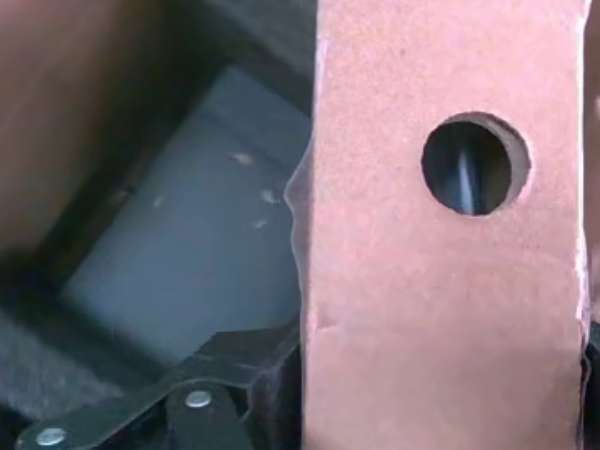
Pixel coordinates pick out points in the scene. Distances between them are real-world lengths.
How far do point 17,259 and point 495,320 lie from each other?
1.475 ft

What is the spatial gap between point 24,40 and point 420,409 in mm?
316

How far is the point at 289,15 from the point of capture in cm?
42.4

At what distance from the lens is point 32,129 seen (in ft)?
1.427

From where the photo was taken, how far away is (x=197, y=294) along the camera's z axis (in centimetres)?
52.8

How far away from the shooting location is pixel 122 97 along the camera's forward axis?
19.82 inches

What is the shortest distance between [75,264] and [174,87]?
0.142m

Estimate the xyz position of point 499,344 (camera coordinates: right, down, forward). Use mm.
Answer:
(36, 22, 127)

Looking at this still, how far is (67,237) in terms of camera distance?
21.15 inches

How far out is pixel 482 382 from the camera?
126 millimetres

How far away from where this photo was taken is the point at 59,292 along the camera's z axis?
20.67 inches

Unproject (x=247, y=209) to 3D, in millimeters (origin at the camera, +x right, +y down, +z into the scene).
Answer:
(-35, -10, 530)

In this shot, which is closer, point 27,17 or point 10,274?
point 27,17

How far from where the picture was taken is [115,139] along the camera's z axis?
20.87 inches

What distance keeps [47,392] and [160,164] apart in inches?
7.11
